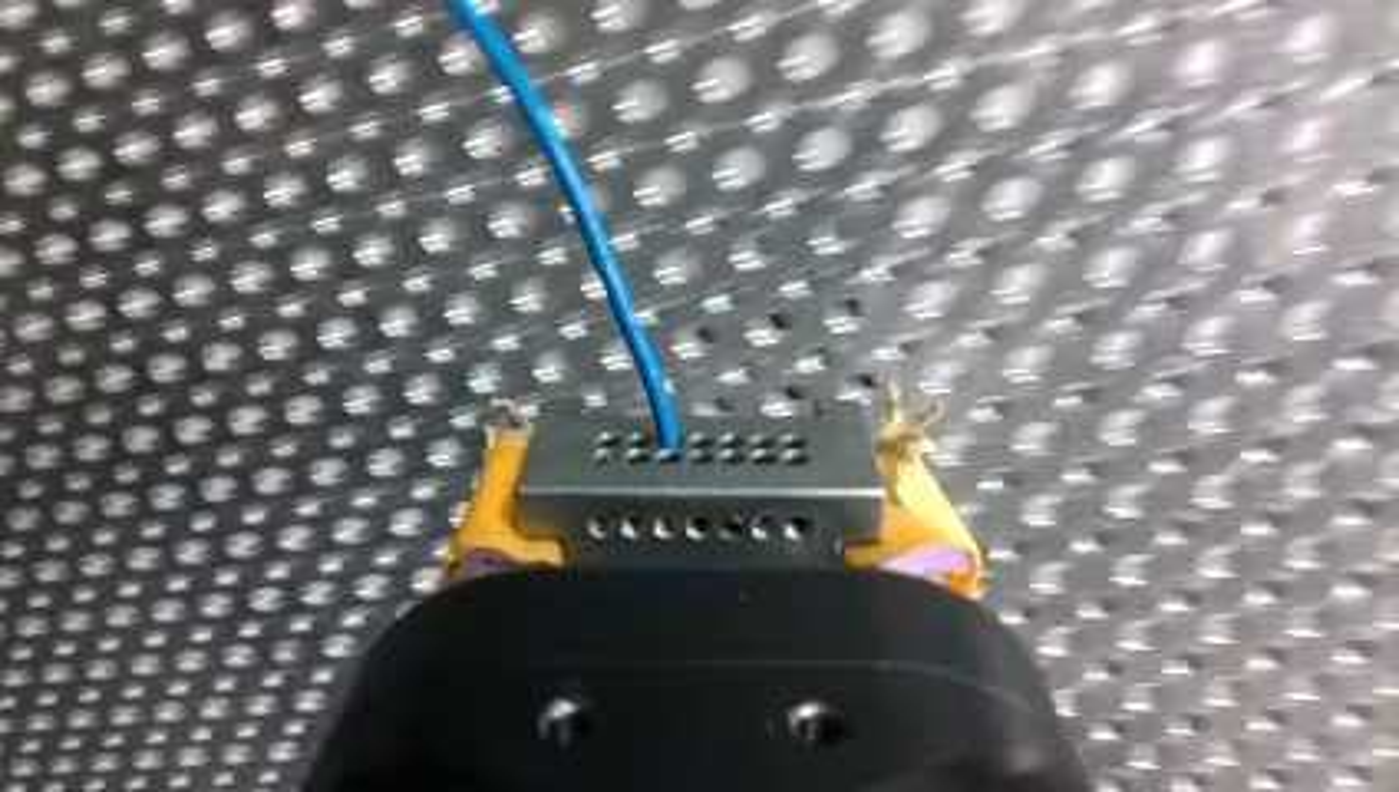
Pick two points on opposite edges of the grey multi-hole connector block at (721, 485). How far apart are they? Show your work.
True span ≈ 4.3 cm
Edge pixels: (519, 490), (878, 482)
Span in the image = √((878 - 519)² + (490 - 482)²) = 359 px
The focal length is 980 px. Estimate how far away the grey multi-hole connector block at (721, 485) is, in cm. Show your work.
Distance = focal length × true span / span in the image = 980 × 4.3 / 359 = 11.7 cm
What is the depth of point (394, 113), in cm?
25.2
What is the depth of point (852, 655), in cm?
7.9
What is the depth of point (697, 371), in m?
0.263
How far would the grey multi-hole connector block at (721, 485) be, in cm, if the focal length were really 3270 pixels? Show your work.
Distance = focal length × true span / span in the image = 3270 × 4.3 / 359 = 39.2 cm
